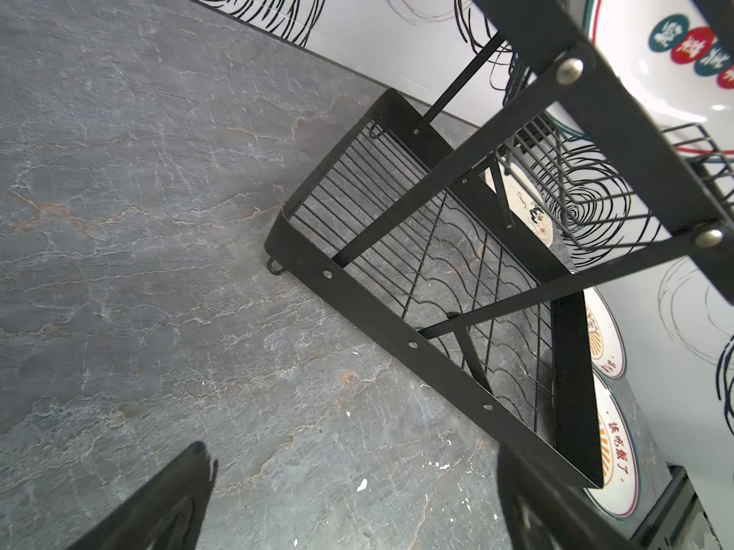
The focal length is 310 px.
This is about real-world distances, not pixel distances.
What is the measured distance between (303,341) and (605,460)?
1.600ft

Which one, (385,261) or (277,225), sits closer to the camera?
(277,225)

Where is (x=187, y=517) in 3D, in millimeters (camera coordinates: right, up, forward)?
(-48, -60, 79)

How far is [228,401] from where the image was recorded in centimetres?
22.7

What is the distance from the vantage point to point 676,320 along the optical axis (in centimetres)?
61.0

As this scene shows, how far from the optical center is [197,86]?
0.32 metres

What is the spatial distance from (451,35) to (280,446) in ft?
2.07

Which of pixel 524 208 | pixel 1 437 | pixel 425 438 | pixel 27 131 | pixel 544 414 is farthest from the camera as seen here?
pixel 524 208

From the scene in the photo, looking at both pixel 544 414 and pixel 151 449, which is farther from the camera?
pixel 544 414

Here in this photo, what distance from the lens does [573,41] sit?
0.12 meters

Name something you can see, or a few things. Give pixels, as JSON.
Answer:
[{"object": "rack", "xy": [394, 305]}]

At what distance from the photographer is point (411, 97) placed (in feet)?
1.97

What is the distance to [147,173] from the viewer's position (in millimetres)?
256

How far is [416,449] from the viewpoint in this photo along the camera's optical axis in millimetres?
301

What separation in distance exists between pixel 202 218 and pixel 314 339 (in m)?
0.14

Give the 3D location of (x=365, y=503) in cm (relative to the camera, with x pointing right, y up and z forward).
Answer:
(-0.2, -17.8, 25.5)

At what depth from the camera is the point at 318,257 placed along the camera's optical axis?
24.4 cm

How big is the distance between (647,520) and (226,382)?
63.9 centimetres
